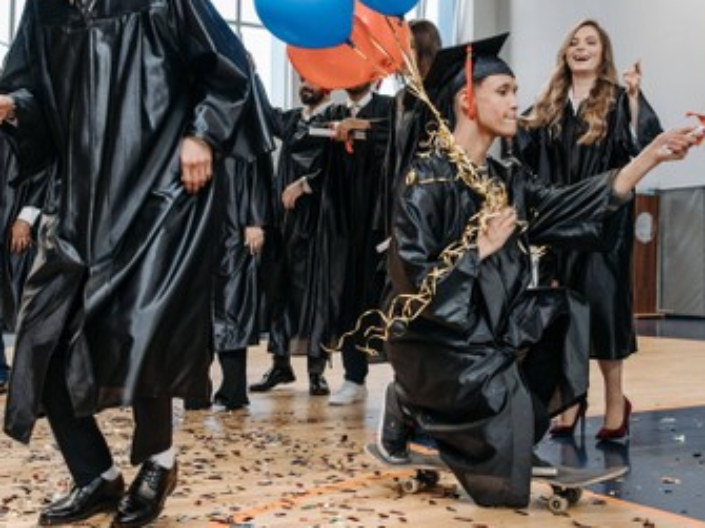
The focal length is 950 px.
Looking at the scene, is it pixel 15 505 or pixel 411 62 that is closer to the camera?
pixel 15 505

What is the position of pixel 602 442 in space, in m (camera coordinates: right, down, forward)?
(0.98, 0.70, 3.75)

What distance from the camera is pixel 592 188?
292cm

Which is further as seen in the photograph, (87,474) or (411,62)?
(411,62)

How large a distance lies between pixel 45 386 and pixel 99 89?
0.77 m

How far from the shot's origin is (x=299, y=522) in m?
2.56

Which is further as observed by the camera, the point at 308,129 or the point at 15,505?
the point at 308,129

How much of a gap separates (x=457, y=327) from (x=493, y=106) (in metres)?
0.69

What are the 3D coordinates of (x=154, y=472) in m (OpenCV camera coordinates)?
(-0.52, 0.55, 2.53)

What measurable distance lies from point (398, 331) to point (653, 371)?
4.16 meters

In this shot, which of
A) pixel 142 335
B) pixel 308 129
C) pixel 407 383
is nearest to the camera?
pixel 142 335

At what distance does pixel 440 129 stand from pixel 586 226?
0.54m

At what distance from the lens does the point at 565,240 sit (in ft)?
9.73

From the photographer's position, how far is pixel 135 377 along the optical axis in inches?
91.7

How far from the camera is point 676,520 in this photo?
2591 mm

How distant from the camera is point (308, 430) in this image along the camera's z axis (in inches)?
161

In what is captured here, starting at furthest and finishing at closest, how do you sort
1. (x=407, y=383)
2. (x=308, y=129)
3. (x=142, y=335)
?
(x=308, y=129), (x=407, y=383), (x=142, y=335)

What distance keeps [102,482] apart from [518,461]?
3.74 ft

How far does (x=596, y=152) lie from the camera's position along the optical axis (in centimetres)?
372

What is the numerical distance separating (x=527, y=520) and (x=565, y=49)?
199 centimetres

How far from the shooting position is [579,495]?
2779mm

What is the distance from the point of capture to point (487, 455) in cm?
270

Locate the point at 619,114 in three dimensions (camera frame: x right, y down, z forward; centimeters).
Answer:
(106, -59, 374)
